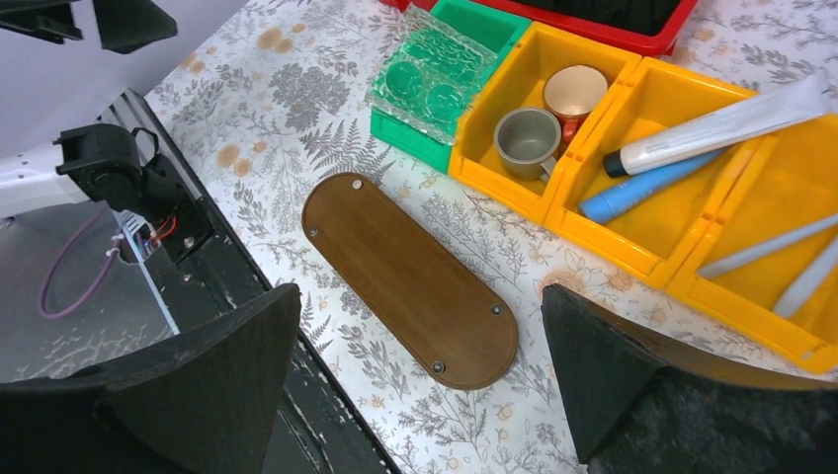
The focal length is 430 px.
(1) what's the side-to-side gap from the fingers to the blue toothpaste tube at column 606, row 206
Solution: Right by 17.5cm.
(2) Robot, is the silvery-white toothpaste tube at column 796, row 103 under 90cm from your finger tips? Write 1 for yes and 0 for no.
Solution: 1
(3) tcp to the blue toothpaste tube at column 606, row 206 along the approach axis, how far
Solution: ~20.5cm.
